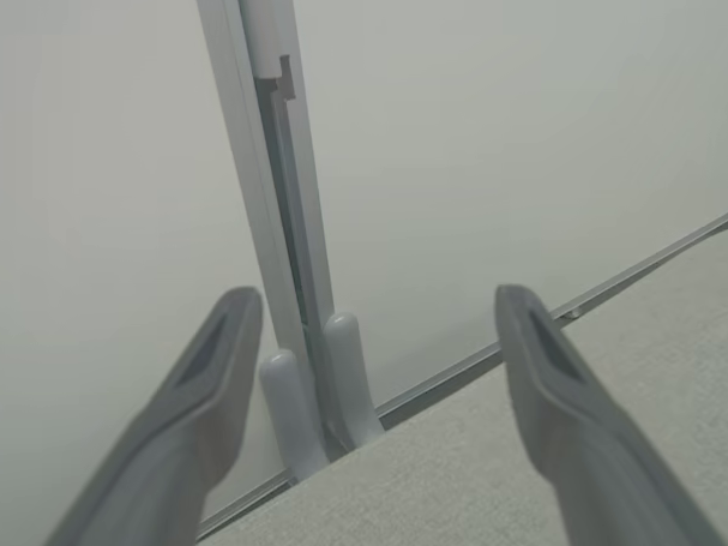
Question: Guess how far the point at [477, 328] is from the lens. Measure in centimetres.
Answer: 71.4

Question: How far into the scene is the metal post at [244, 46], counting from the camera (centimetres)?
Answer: 41.5

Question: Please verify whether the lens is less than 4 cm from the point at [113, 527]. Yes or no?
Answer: No.

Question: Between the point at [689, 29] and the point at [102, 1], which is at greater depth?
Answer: point at [689, 29]

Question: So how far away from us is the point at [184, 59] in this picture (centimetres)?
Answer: 39.2

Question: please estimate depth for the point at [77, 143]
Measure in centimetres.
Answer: 37.5

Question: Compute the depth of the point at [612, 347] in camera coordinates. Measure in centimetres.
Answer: 35.2

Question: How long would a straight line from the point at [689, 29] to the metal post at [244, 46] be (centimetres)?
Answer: 55.4

